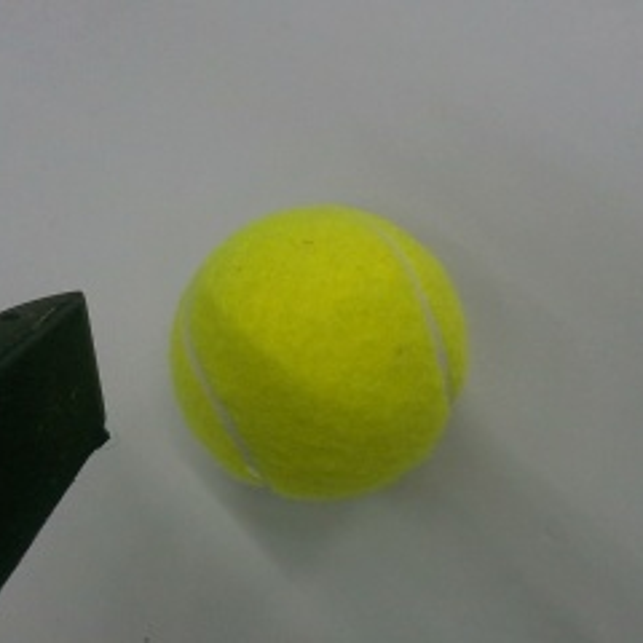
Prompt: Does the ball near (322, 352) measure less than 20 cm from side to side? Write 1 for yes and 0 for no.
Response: 1

